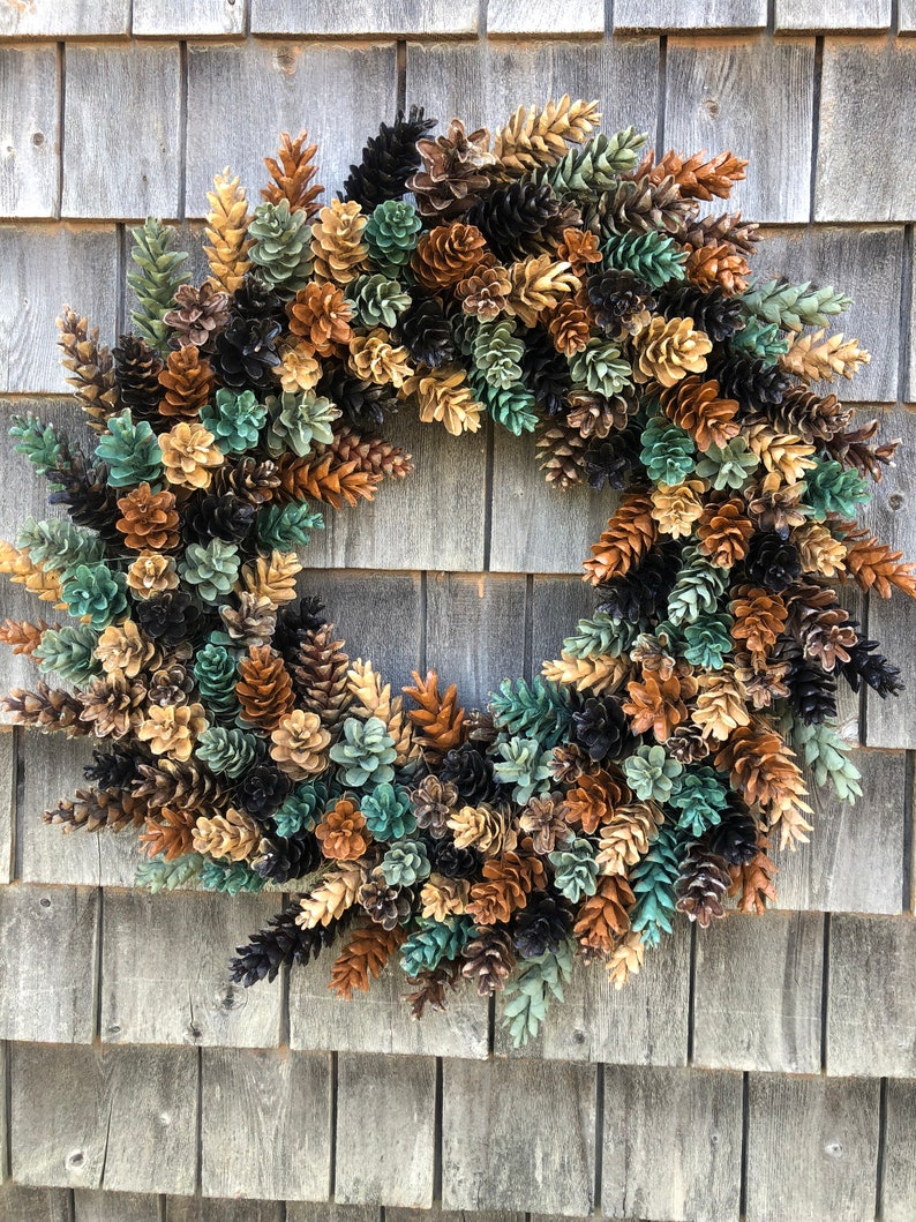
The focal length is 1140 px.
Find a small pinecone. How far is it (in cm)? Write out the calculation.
Position in the image: (282, 946)
Edges: (232, 972), (345, 922)
Apparent size = √((345 - 232)² + (972 - 922)²) = 124 px
True size ≈ 8.3 cm
Distance from the camera = focal length × true size / apparent size = 1140 × 8.3 / 124 = 76.3 cm
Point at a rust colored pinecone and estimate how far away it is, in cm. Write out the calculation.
Position in the image: (264, 688)
Edges: (258, 645), (269, 732)
Apparent size = √((269 - 258)² + (732 - 645)²) = 88 px
True size ≈ 5.8 cm
Distance from the camera = focal length × true size / apparent size = 1140 × 5.8 / 88 = 75.1 cm
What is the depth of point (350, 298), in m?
0.76
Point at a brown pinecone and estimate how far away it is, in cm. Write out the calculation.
Position in the image: (451, 171)
Edges: (427, 215), (480, 127)
Apparent size = √((480 - 427)² + (215 - 127)²) = 103 px
True size ≈ 6.5 cm
Distance from the camera = focal length × true size / apparent size = 1140 × 6.5 / 103 = 71.9 cm
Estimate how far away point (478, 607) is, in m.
0.82
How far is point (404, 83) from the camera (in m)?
0.79
